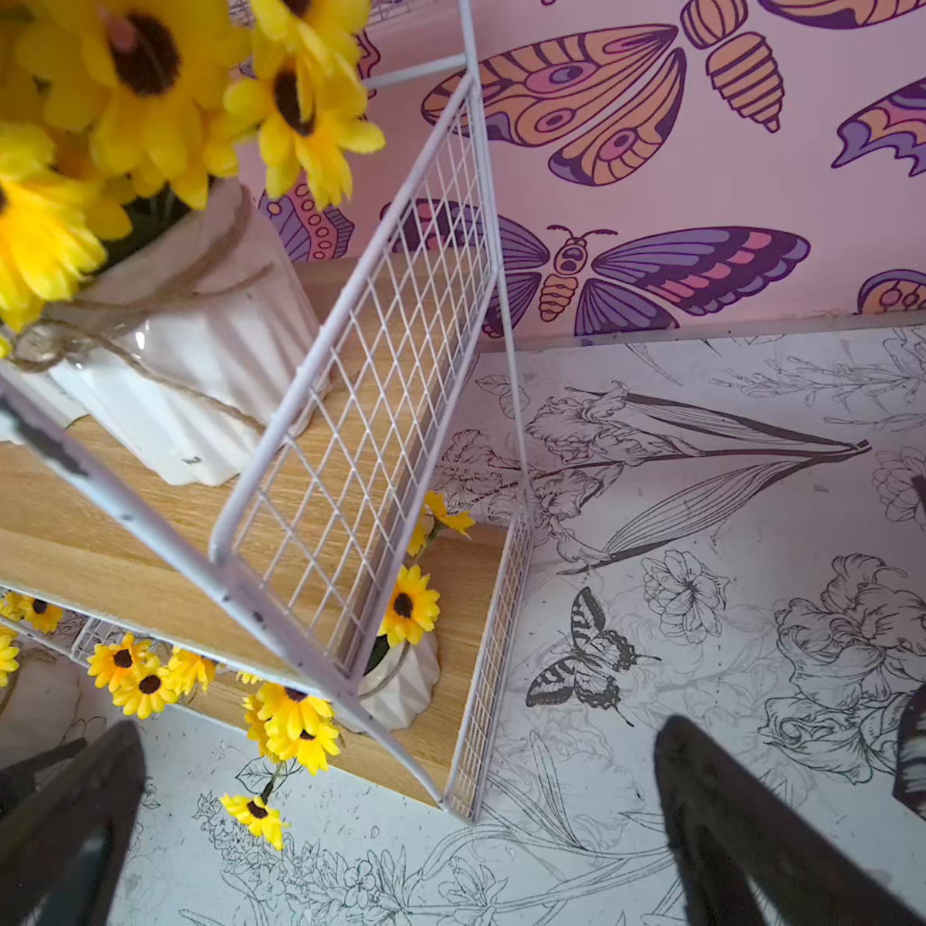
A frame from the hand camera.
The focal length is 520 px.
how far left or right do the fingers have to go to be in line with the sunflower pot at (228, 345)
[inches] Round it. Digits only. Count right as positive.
-2
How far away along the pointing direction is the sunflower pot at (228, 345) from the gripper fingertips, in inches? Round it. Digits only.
4
